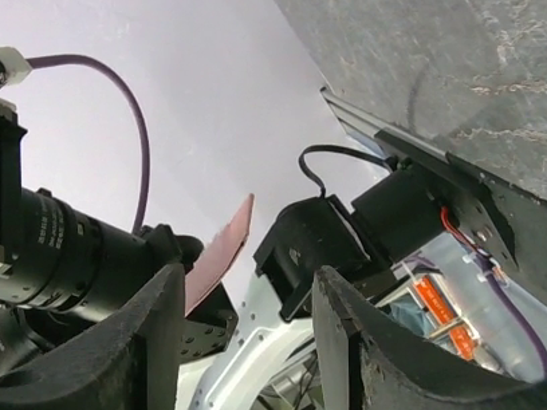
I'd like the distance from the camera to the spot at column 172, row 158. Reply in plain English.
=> The spot at column 172, row 158 has a depth from the camera of 693 mm.
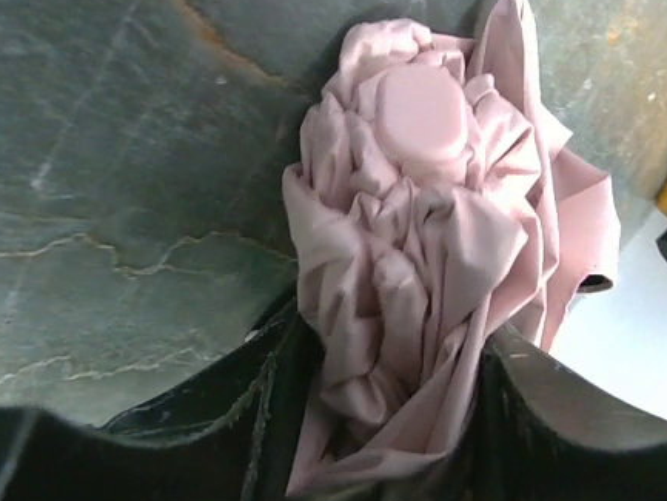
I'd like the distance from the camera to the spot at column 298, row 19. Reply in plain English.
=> The spot at column 298, row 19 has a depth from the camera of 100 mm.
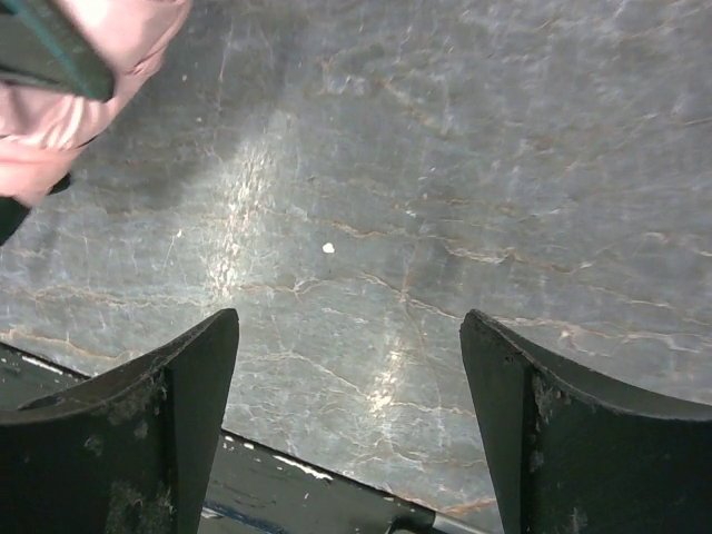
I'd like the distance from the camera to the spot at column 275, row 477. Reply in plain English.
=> The spot at column 275, row 477 has a depth from the camera of 312 mm.
